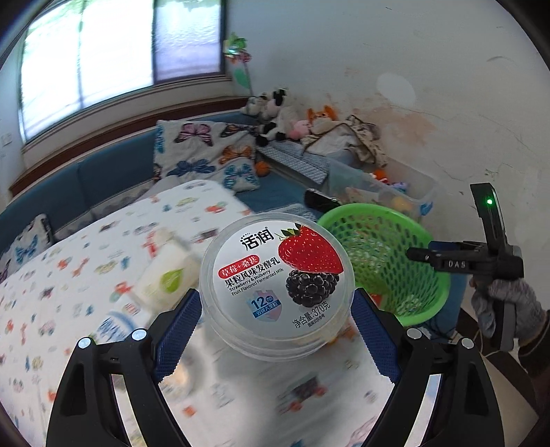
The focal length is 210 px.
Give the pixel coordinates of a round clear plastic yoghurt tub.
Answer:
(277,286)

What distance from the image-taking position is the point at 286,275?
110mm

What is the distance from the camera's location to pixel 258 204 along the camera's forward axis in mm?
1000

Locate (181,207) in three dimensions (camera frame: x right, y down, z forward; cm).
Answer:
(-19.9, -3.5, 42.5)

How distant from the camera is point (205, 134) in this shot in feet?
3.423

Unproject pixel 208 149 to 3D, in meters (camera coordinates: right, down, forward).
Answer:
(-0.354, -0.395, 1.055)

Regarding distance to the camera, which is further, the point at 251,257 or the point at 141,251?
the point at 141,251

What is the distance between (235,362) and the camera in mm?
191

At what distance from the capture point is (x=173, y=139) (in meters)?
0.964

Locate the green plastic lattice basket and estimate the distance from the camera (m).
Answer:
(383, 255), 0.454 m

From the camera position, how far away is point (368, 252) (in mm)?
474

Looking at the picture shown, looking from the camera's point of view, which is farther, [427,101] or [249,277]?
[427,101]

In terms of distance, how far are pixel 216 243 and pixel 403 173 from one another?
0.966 meters

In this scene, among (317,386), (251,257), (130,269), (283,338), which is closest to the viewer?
(283,338)

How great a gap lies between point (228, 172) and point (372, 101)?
0.803 meters

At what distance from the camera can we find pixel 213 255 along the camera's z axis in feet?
0.375

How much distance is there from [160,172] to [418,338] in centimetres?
117.7

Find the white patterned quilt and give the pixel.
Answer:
[67, 275]

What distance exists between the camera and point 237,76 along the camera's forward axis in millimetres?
1345

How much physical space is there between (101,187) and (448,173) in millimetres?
1677
